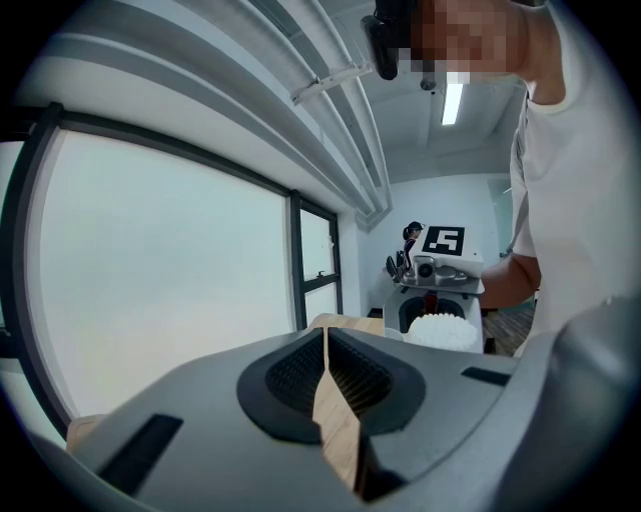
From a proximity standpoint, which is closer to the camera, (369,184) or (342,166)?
(342,166)

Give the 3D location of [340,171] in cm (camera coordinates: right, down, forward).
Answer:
(17.7, -84.8, 141.3)

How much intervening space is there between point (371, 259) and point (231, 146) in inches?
107.19

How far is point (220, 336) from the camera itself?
0.734 meters

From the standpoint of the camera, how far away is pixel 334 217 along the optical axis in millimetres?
2055

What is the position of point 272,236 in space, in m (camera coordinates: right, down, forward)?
(-0.401, -0.152, 1.190)

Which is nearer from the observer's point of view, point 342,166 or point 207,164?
point 207,164

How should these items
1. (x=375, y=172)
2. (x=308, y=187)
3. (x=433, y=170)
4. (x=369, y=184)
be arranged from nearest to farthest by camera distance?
(x=308, y=187), (x=369, y=184), (x=433, y=170), (x=375, y=172)

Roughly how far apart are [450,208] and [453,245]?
3.062 m

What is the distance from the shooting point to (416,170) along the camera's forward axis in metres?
2.460

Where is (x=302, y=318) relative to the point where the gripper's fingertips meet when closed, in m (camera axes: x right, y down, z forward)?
(-0.181, 0.510, 1.169)

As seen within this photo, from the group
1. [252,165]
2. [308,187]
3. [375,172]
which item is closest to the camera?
[252,165]

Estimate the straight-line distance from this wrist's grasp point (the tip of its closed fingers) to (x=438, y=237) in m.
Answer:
0.184

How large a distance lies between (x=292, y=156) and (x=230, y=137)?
15.94 inches

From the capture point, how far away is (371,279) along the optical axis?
2.858 m

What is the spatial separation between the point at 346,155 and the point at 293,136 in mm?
458

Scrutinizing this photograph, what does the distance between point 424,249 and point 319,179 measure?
3.946 ft

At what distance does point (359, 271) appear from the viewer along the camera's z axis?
2.006m

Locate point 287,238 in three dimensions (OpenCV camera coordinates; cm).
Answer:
(-30.5, -14.8, 131.7)

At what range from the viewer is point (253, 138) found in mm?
625

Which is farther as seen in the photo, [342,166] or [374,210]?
[374,210]

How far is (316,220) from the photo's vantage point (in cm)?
177.7

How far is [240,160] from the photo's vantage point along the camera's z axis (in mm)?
795

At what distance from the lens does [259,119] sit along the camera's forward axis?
645 millimetres

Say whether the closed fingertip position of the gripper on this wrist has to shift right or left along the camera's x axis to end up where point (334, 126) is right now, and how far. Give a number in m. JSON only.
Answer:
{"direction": "right", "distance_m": 0.067}

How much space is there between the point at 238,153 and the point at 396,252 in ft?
8.965

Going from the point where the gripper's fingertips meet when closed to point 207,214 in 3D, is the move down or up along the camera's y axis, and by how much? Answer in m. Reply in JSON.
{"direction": "up", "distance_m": 0.286}
